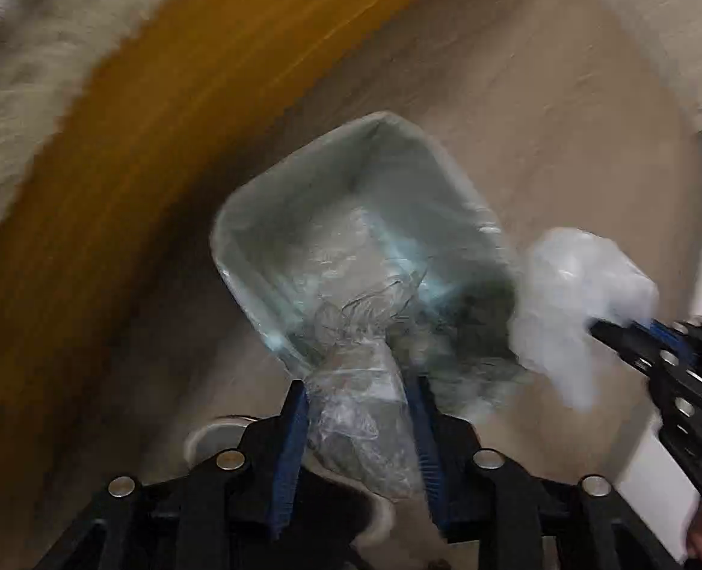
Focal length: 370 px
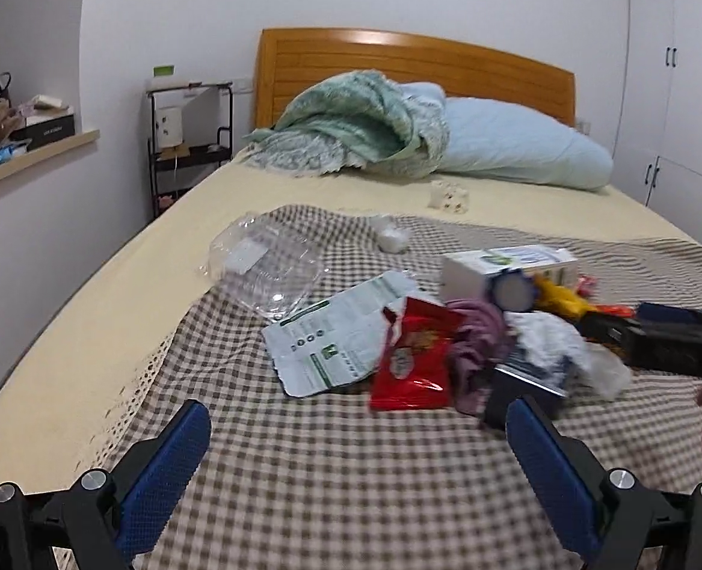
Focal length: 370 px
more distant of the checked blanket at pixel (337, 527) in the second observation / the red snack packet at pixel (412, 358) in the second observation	red snack packet
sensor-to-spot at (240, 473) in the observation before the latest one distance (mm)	70
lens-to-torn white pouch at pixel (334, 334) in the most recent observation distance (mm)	357
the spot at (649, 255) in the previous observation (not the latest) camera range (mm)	470
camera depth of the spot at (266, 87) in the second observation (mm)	1596
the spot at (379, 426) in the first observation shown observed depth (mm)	111
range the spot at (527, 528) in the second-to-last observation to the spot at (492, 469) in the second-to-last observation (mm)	18
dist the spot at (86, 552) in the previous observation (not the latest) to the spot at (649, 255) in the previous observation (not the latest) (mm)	703
